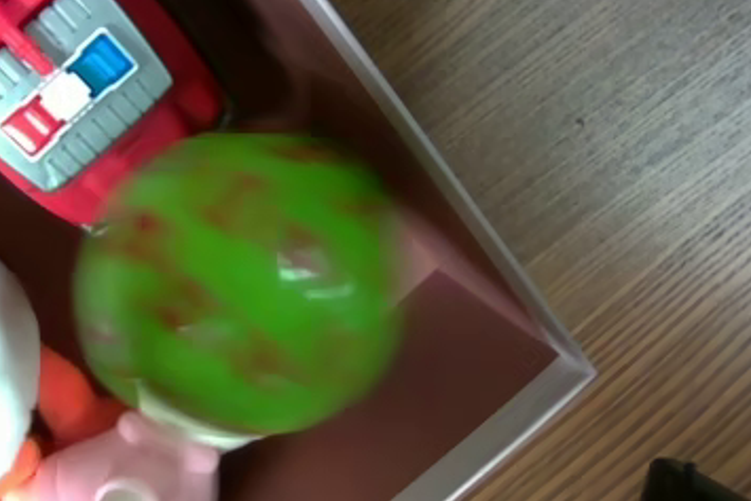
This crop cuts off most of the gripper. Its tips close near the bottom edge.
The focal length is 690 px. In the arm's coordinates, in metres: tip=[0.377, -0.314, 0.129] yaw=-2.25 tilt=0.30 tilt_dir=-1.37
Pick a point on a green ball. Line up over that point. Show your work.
Green ball: pixel (237, 261)
Spot straight below the gripper: (264, 364)
Gap right in the picture ≈ -0.004 m
Gap up in the picture ≈ 0.021 m
Picture right, in the arm's axes = (cos(yaw), sin(yaw)) = (cos(-2.25), sin(-2.25)) = (-0.628, -0.778)
Picture up, in the arm's axes = (-sin(yaw), cos(yaw)) = (0.778, -0.628)
Move = gap right · picture right + gap up · picture up = -0.004 · (-0.628, -0.778) + 0.021 · (0.778, -0.628) = (0.019, -0.010) m
Target = tip + move = (0.377, -0.314) + (0.019, -0.010) = (0.396, -0.324) m
Distance to move = √(0.019² + (-0.010)²) = 0.021 m
Lined up before moving (within 0.02 m)? 0.021 ≥ 0.02, so no
